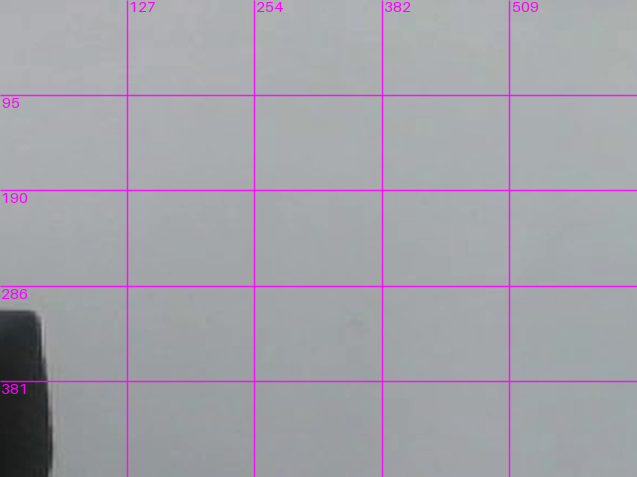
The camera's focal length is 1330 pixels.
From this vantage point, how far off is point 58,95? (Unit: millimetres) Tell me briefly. Roughly 377 mm.
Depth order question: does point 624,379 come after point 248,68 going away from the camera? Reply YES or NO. NO
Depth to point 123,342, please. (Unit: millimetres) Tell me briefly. The camera is 327 mm from point 123,342.
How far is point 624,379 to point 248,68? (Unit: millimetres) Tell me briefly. About 138 mm, straight-line.
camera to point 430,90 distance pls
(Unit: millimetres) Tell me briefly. About 363 mm from the camera.
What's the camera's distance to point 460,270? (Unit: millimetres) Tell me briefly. Roughly 328 mm from the viewpoint.
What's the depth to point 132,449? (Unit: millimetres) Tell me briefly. About 311 mm from the camera.
